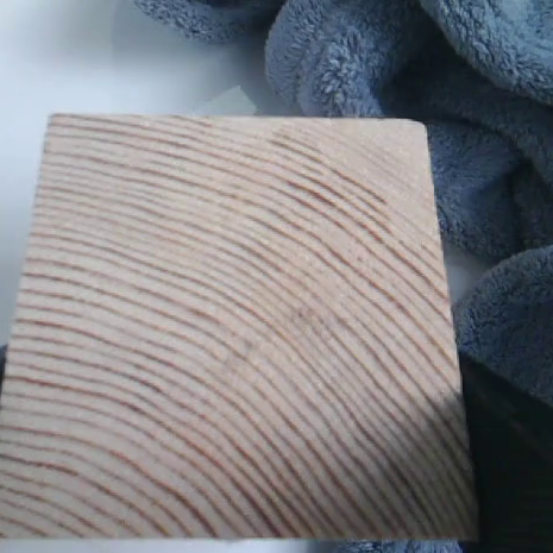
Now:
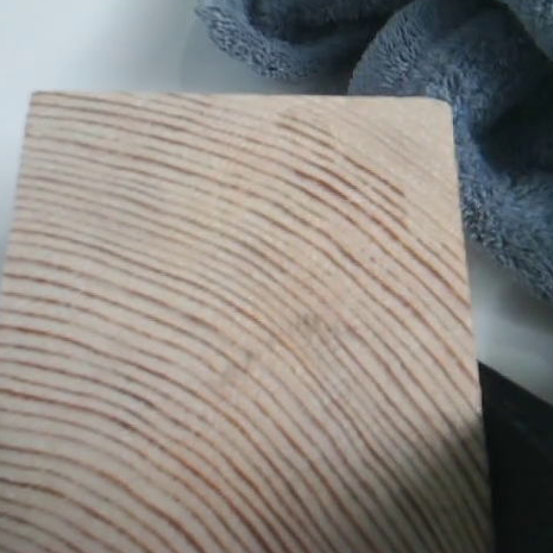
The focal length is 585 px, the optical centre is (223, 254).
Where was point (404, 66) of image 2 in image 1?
[311, 27]
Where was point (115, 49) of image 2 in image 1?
[48, 13]
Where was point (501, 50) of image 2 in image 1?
[394, 12]
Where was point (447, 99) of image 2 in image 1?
[348, 58]
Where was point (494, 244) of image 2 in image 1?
hidden
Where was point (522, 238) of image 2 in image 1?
hidden
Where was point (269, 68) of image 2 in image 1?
[192, 31]
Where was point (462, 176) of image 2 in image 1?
hidden
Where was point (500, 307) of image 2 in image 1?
hidden
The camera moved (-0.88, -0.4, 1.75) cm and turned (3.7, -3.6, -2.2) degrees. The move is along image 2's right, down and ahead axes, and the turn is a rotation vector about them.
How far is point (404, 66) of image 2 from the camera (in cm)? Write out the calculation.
Match in image 1: (311, 27)
Lens distortion: small
Without the rotation = (311, 27) rotated by (-3.7, 3.6, 2.2) degrees = (354, 71)
Disparity in x = 354 - 404 = -50 px
Pixels from centre = 354 - 223 = 131 px
Depth = (focal length × move right - pixels from centre × move ahead) / disparity = (585 × (-0.88) - 131 × 1.75) / (-50) = (-514.8 - 229.25) / (-50) = -744.05 / (-50) = 14.9 cm
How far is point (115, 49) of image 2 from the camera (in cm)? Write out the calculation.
Match in image 1: (48, 13)
Lens distortion: small
Without the rotation = (48, 13) rotated by (-3.7, 3.6, 2.2) degrees = (99, 54)
Disparity in x = 99 - 115 = -16 px
Pixels from centre = 99 - 223 = -124 px
Depth = (focal length × move right - pixels from centre × move ahead) / disparity = (585 × (-0.88) - (-124) × 1.75) / (-16) = (-514.8 - (-217)) / (-16) = -297.8 / (-16) = 18.6 cm
